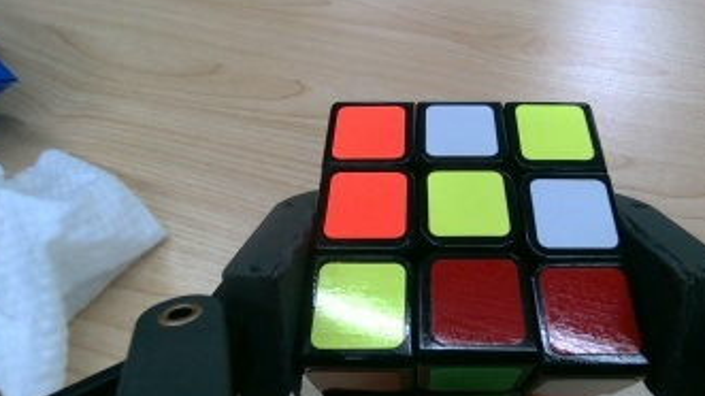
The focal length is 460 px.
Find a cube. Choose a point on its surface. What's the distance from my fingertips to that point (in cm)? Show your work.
Where the fingertips would meet: at (456, 222), depth: about 11.2 cm
Cube: at (471, 224), depth: about 8.1 cm
Forward = object depth - fingertip depth = 8.1 - 11.2 = -3.1 cm
Right of the fingertips: about 0.0 cm
Down from the fingertips: about -0.1 cm
Total distance = sqrt(forward^2 + right^2 + down^2) = sqrt((-3.1)^2 + 0.0^2 + (-0.1)^2) = 3.1 cm
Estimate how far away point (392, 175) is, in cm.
8.8
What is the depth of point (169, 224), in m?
0.158
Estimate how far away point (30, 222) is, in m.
0.118
